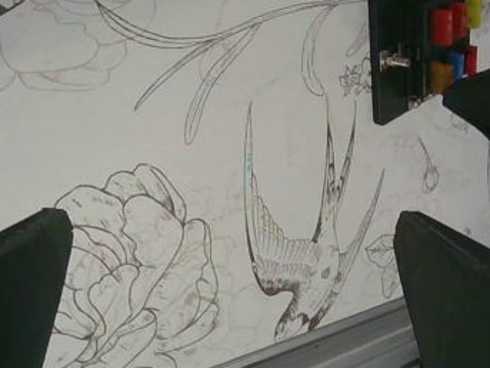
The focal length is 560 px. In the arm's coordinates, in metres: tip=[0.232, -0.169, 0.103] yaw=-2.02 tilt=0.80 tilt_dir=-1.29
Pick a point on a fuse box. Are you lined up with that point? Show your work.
Fuse box: pixel (423, 12)
Where the gripper would land if it went straight down: (70, 126)
Offset right in the picture ≈ 0.195 m
Offset up in the picture ≈ 0.031 m
Picture right, in the arm's axes = (cos(yaw), sin(yaw)) = (cos(-2.02), sin(-2.02)) = (-0.434, -0.901)
Picture up, in the arm's axes = (-sin(yaw), cos(yaw)) = (0.901, -0.434)
Move = offset right · picture right + offset up · picture up = 0.195 · (-0.434, -0.901) + 0.031 · (0.901, -0.434) = (-0.057, -0.189) m
Goal = tip + move = (0.232, -0.169) + (-0.057, -0.189) = (0.175, -0.358) m
Distance to move = √((-0.057)² + (-0.189)²) = 0.197 m
Lined up (within 0.02 m)? 0.197 ≥ 0.02, so no
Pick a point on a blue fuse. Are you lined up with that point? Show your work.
Blue fuse: pixel (457, 59)
Where the gripper would land if it went straight down: (70, 126)
Offset right in the picture ≈ 0.223 m
Offset up in the picture ≈ 0.002 m
Picture right, in the arm's axes = (cos(yaw), sin(yaw)) = (cos(-2.02), sin(-2.02)) = (-0.434, -0.901)
Picture up, in the arm's axes = (-sin(yaw), cos(yaw)) = (0.901, -0.434)
Move = offset right · picture right + offset up · picture up = 0.223 · (-0.434, -0.901) + 0.002 · (0.901, -0.434) = (-0.095, -0.202) m
Goal = tip + move = (0.232, -0.169) + (-0.095, -0.202) = (0.137, -0.371) m
Distance to move = √((-0.095)² + (-0.202)²) = 0.223 m
Lined up (within 0.02 m)? 0.223 ≥ 0.02, so no
